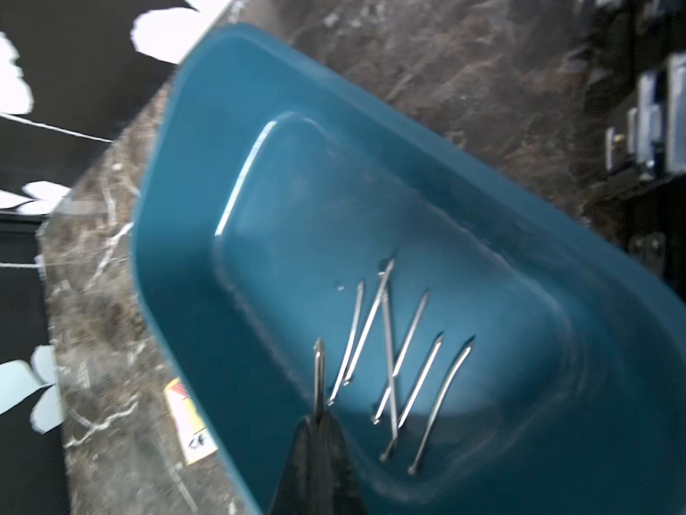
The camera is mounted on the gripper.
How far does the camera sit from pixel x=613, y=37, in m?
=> 0.123
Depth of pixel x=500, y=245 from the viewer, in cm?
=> 13.6
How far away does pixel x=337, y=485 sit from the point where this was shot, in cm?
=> 6.5
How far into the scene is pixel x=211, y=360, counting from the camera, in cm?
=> 17.3
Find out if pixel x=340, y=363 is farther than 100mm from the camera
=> Yes.
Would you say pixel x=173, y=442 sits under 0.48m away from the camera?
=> Yes.
